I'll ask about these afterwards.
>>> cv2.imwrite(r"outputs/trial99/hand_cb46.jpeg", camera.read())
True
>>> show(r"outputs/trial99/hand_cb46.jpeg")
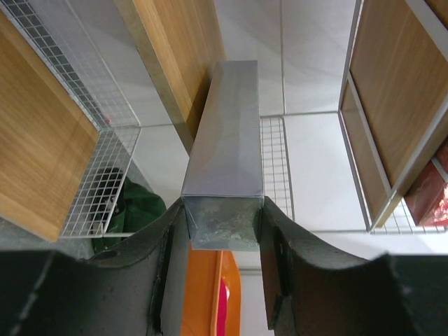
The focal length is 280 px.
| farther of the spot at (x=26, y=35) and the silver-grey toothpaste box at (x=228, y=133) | the spot at (x=26, y=35) |
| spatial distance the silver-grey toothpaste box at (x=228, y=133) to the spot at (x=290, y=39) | 28 cm |
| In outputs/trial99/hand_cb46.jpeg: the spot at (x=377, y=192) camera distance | 27 cm |
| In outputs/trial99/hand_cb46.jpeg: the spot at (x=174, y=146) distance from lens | 56 cm |
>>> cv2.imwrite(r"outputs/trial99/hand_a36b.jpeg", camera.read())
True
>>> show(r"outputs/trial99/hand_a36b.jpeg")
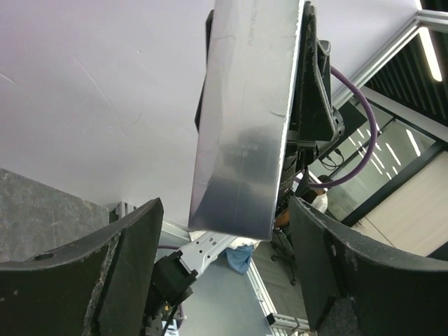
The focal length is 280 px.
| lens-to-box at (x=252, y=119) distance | 11 cm |
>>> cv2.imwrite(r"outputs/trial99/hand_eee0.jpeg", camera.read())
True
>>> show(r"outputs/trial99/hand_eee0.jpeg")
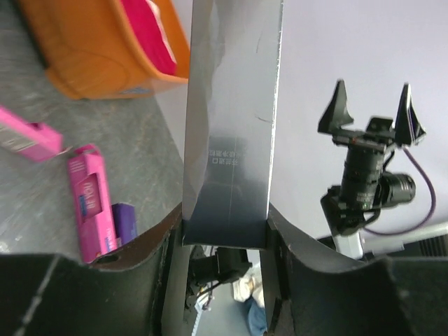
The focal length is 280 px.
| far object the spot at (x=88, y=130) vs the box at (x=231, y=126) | the spot at (x=88, y=130) |
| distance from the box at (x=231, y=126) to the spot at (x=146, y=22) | 60 cm |
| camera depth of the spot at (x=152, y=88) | 56 cm |
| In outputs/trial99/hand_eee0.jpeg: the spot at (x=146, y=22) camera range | 60 cm |
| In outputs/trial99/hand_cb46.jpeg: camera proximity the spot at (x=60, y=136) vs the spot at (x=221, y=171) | the spot at (x=221, y=171) |
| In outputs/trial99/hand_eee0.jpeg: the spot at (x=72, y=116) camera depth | 47 cm |
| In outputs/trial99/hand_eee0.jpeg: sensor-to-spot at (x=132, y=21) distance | 55 cm |
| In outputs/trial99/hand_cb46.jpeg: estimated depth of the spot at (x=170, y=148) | 57 cm |
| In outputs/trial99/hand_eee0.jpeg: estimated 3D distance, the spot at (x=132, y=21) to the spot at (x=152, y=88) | 14 cm |
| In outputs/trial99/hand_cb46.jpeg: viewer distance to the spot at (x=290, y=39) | 37 cm |
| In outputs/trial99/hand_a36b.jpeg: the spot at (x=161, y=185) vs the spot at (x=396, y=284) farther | the spot at (x=161, y=185) |
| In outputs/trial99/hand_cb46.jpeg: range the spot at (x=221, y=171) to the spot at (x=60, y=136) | 34 cm |
